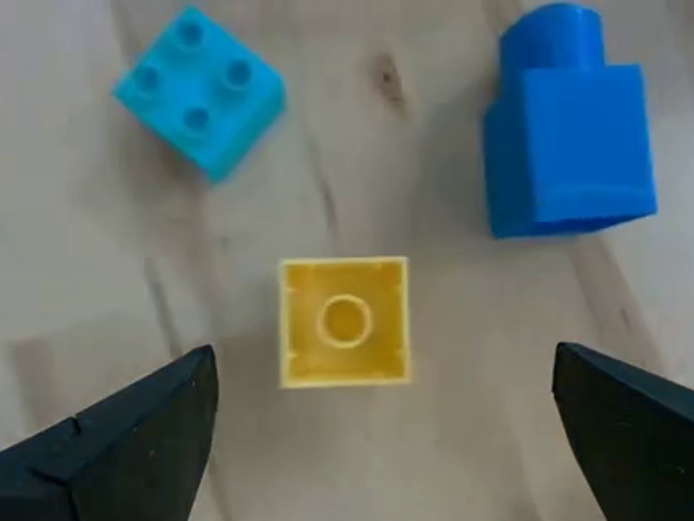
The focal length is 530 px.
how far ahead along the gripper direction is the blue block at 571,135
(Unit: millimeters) 36 millimeters
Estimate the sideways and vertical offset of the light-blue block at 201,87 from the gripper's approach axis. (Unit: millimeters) Left: 49 millimeters, then up: 56 millimeters
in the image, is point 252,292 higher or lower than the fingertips Higher
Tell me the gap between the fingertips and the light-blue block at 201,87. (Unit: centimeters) 9.0 centimeters
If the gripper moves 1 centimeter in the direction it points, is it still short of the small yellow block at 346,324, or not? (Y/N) Y
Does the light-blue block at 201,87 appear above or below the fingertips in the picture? Above
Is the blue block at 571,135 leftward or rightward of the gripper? Right
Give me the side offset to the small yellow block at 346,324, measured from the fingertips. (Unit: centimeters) Left: 1.1 centimeters
